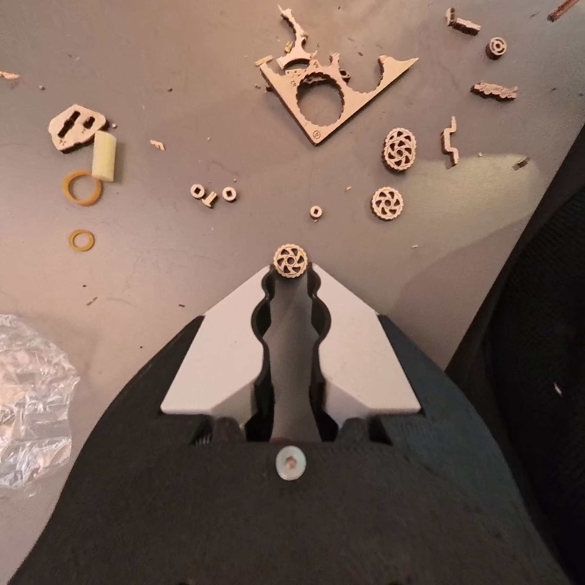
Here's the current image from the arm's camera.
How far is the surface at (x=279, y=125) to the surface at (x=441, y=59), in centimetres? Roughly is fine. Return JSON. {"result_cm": 13}
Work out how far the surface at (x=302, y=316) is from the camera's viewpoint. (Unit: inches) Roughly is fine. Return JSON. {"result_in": 6}
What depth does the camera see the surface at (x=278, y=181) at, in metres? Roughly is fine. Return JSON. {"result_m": 0.16}
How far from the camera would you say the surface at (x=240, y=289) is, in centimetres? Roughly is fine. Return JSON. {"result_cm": 11}
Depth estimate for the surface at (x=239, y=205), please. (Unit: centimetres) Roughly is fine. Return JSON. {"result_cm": 16}
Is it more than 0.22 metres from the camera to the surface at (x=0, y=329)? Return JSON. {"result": false}
